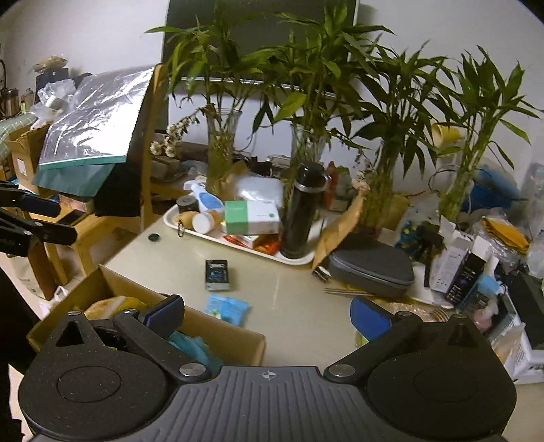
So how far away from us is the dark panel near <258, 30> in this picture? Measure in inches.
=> 34.8 inches
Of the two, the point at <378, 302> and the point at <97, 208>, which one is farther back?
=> the point at <97, 208>
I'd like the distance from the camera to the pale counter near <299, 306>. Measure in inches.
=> 20.8 inches
